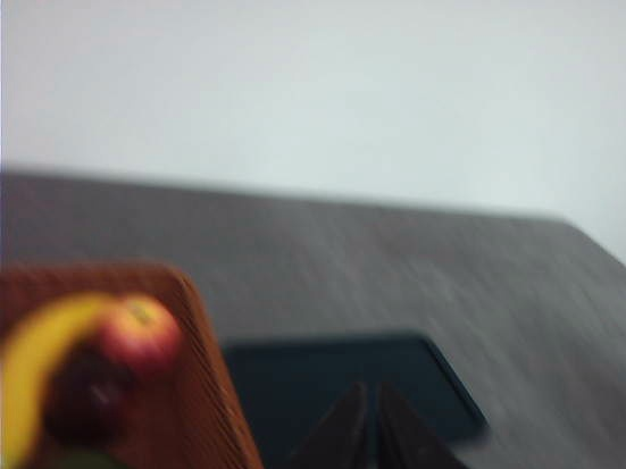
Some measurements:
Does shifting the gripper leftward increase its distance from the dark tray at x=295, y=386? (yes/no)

no

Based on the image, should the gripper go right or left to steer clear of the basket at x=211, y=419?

right

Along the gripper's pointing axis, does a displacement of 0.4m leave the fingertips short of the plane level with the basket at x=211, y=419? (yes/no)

no

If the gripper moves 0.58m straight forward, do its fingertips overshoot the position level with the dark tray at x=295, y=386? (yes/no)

yes

